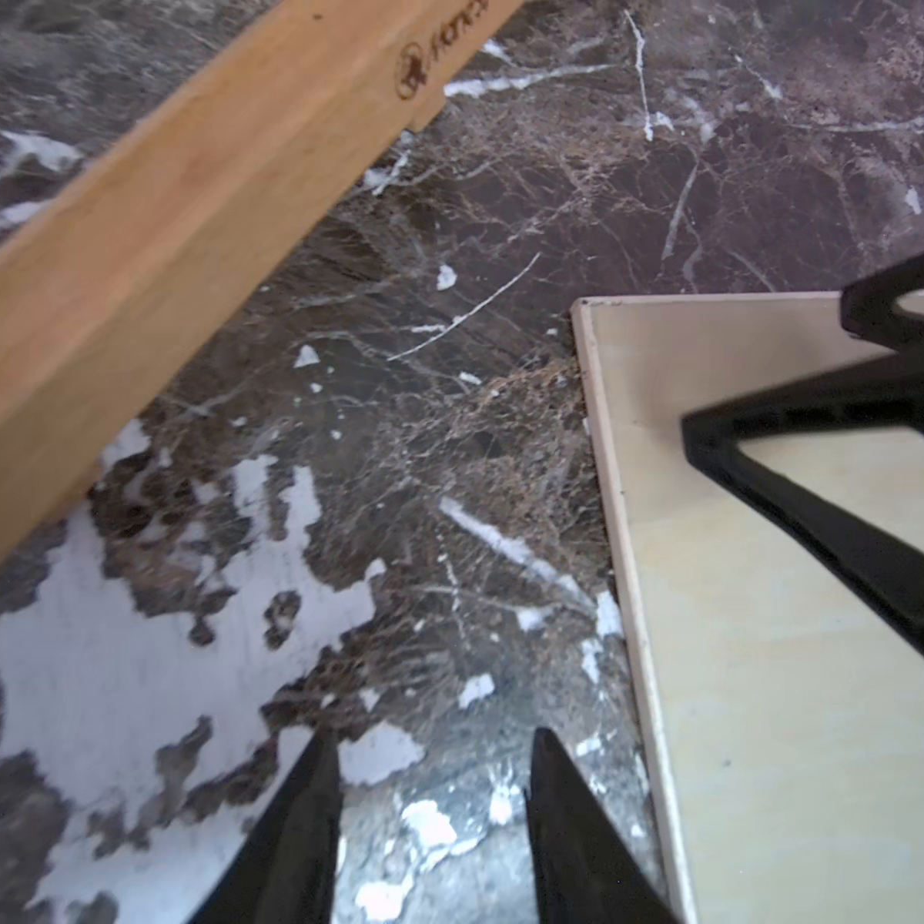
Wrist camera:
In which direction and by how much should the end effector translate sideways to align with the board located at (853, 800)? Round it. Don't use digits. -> Right by fourteen centimetres.
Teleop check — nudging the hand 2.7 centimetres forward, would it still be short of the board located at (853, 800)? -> Yes.
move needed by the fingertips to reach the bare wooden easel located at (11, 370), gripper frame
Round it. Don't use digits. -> Left by seven centimetres, up by six centimetres and forward by three centimetres.
